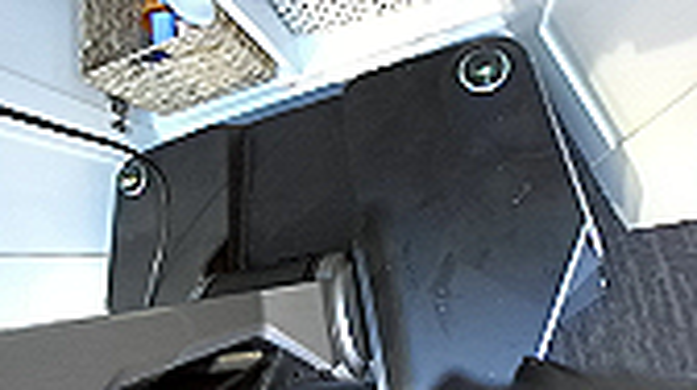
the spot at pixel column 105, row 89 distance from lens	26.9 in
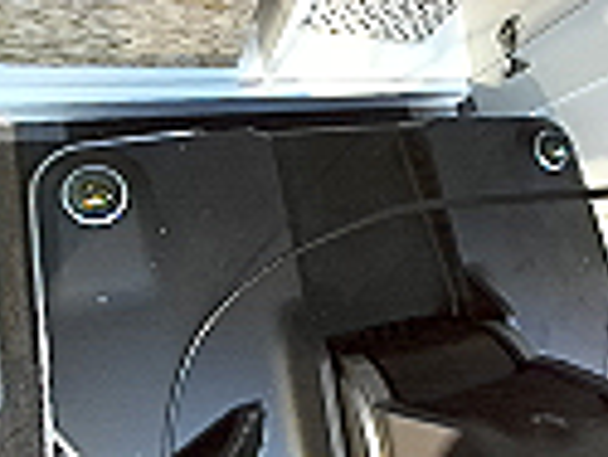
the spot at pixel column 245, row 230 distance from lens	16.8 in
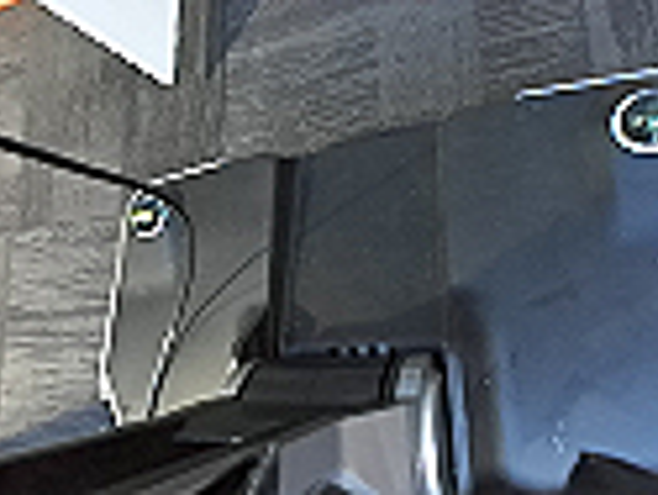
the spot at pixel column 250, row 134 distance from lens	33.9 in
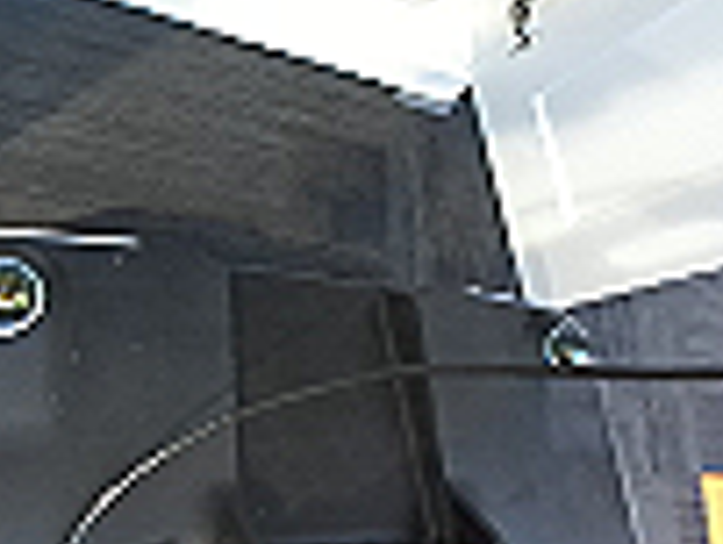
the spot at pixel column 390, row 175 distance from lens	39.3 in
